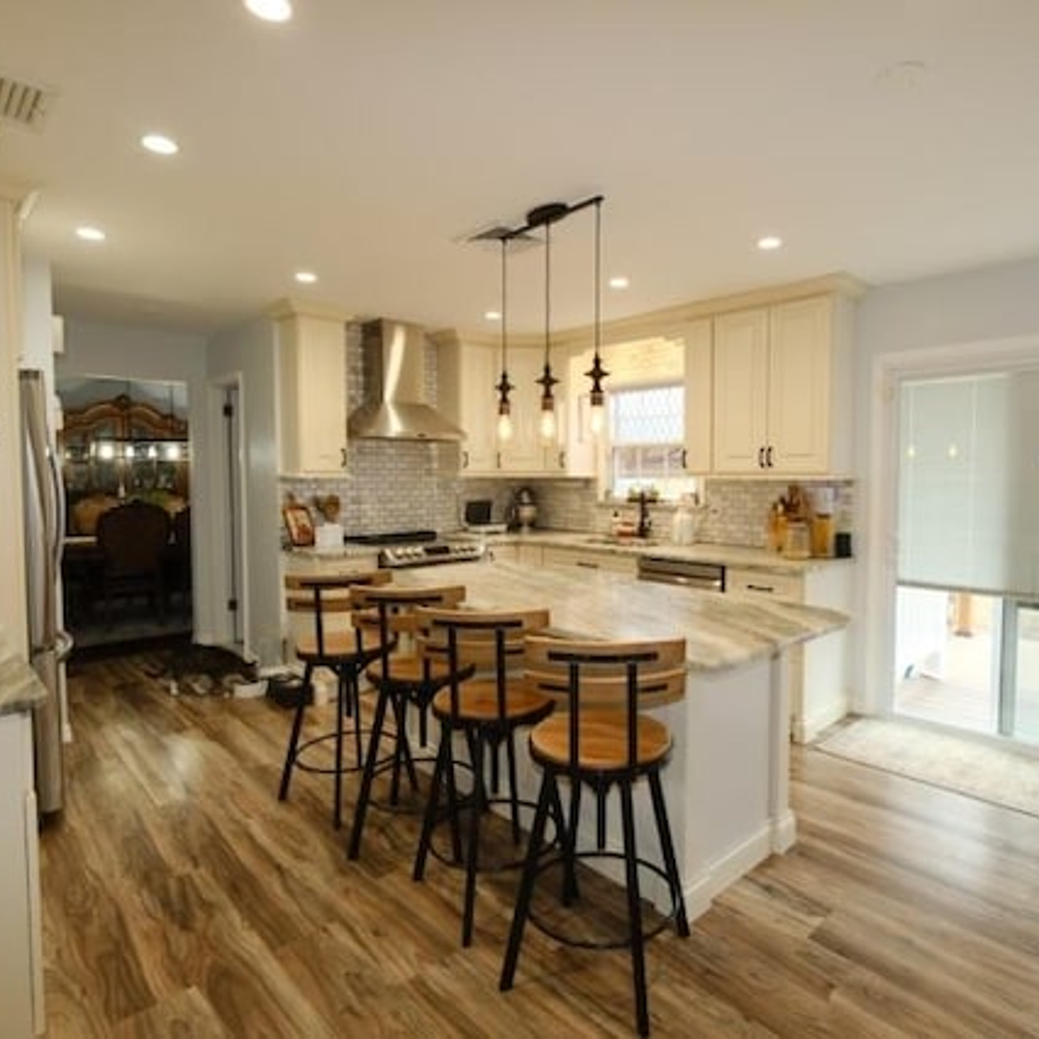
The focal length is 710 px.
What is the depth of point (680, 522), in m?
5.045
